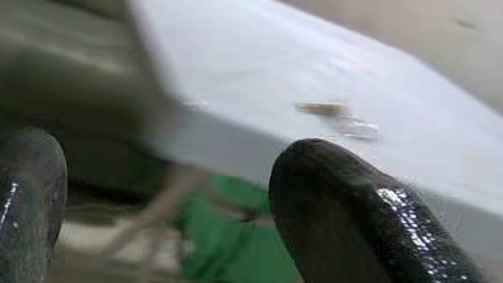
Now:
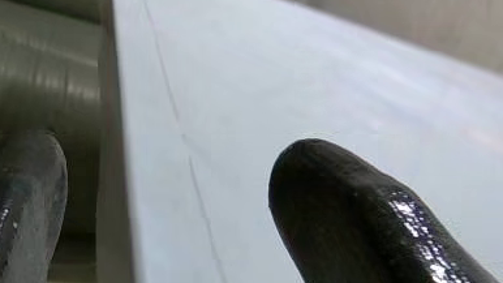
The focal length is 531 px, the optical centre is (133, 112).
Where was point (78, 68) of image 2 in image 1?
[73, 40]
